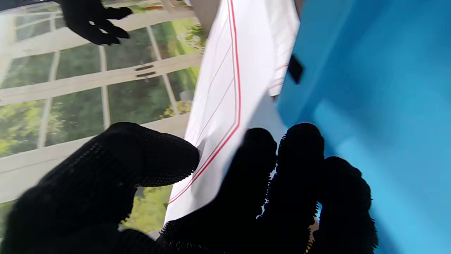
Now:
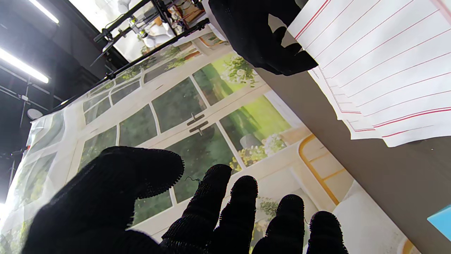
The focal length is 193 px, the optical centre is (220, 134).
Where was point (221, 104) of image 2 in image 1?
[171, 60]
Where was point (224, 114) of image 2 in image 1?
[173, 69]
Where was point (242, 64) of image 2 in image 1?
[199, 31]
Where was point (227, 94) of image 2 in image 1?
[179, 54]
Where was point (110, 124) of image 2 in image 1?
[48, 49]
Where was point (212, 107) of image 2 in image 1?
[162, 61]
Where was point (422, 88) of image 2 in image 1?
[281, 57]
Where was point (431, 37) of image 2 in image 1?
[285, 24]
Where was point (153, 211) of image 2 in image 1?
[84, 135]
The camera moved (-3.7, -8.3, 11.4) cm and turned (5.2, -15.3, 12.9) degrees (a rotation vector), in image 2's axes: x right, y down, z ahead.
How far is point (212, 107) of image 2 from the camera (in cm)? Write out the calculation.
In image 1: (162, 61)
Lens distortion: small
Without the rotation = (162, 61) rotated by (-5.2, 15.3, -12.9) degrees = (204, 91)
Shift in y = 91 − 107 = -16 px
Pixels from centre = 91 − 134 = -43 px
Depth = (focal length × move down − pixels from centre × move ahead) ÷ shift = (193 × (-8.3) − (-43) × 11.4) ÷ (-16) = (-1601.9 − (-490.2)) ÷ (-16) = -1111.7 ÷ (-16) = 69.5 cm
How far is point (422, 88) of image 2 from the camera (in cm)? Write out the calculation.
In image 1: (281, 57)
Lens distortion: small
Without the rotation = (281, 57) rotated by (-5.2, 15.3, -12.9) degrees = (321, 51)
Shift in x = 321 − 422 = -101 px
Pixels from centre = 321 − 220 = 101 px
Depth = (focal length × move right − pixels from centre × move ahead) ÷ shift = (193 × (-3.7) − 101 × 11.4) ÷ (-101) = (-714.1 − 1151.4) ÷ (-101) = -1865.5 ÷ (-101) = 18.5 cm
